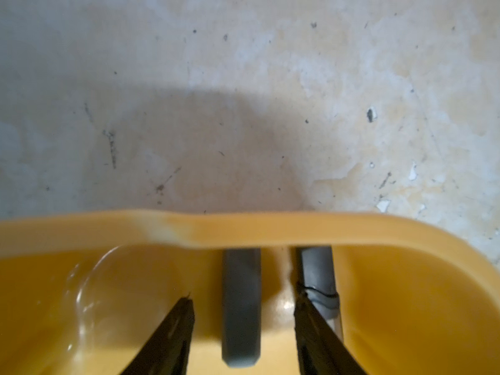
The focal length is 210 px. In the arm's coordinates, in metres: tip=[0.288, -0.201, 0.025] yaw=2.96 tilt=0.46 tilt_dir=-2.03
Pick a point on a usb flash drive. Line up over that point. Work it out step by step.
Usb flash drive: pixel (241, 331)
Spot straight below the gripper: (247, 302)
Gap right in the image ≈ -0.003 m
Gap up in the image ≈ -0.012 m
Image right, in the arm's axes = (cos(yaw), sin(yaw)) = (cos(2.96), sin(2.96)) = (-0.984, 0.181)
Image up, in the arm's axes = (-sin(yaw), cos(yaw)) = (-0.181, -0.984)
Move = gap right × image right + gap up × image up = -0.003 × (-0.984, 0.181) + (-0.012) × (-0.181, -0.984) = (0.005, 0.011) m
Target = tip + move = (0.288, -0.201) + (0.005, 0.011) = (0.293, -0.190) m
Length of the move = √(0.005² + 0.011²) = 0.012 m
Lined up already (within 0.02 m)? 0.012 < 0.02, so yes
